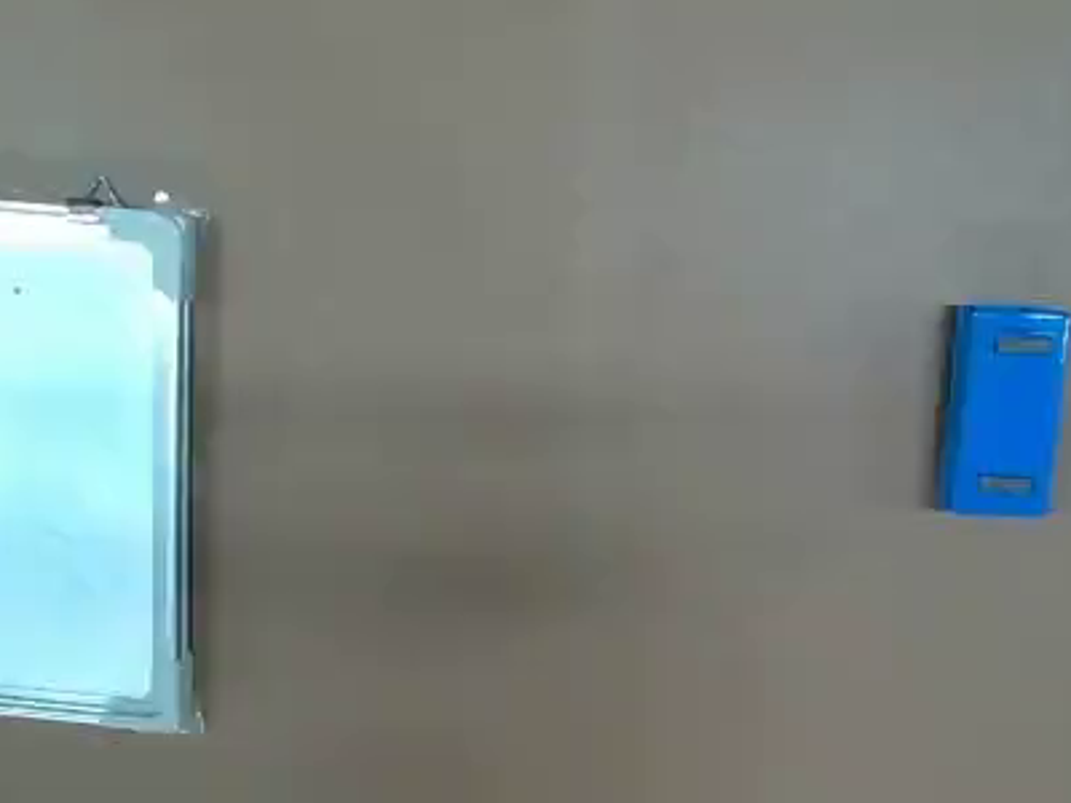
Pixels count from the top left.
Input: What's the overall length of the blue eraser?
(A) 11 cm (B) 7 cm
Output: (A) 11 cm
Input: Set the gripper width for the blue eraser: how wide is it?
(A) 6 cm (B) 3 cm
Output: (A) 6 cm
